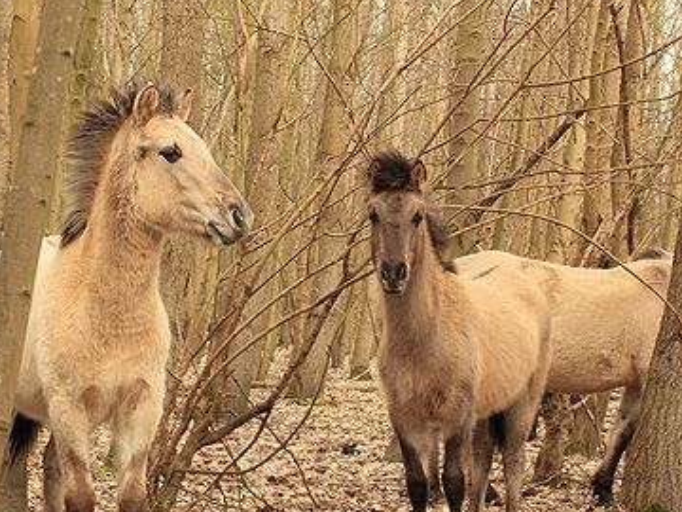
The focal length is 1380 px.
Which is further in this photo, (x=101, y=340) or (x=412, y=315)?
(x=412, y=315)

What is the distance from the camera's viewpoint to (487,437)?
9.42 metres

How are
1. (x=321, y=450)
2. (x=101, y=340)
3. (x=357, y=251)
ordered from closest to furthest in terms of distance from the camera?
(x=101, y=340) → (x=321, y=450) → (x=357, y=251)

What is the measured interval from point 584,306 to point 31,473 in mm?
4316

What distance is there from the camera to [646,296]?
1067cm

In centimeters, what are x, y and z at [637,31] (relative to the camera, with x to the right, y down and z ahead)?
(249, -189, 1189)

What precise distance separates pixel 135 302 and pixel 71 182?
878 millimetres

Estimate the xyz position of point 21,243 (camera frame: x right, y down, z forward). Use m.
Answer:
(-0.67, -0.03, 2.88)

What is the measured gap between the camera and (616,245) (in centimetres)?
1258

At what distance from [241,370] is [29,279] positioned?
998 cm

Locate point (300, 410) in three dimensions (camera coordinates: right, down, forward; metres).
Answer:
(-0.46, 1.73, 15.43)

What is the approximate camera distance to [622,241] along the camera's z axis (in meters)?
12.8

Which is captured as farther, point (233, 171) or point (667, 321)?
point (233, 171)

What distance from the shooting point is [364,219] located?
28.0 ft

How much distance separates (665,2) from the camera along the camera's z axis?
83.2 ft

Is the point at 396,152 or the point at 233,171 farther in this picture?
the point at 233,171

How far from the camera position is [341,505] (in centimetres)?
1030

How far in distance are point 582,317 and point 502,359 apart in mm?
1569

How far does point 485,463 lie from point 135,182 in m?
3.74

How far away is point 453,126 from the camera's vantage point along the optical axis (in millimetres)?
10665

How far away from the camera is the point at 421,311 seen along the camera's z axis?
838 cm

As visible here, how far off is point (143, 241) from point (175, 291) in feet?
12.3

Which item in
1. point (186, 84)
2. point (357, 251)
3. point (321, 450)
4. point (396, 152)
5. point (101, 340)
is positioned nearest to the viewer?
point (101, 340)
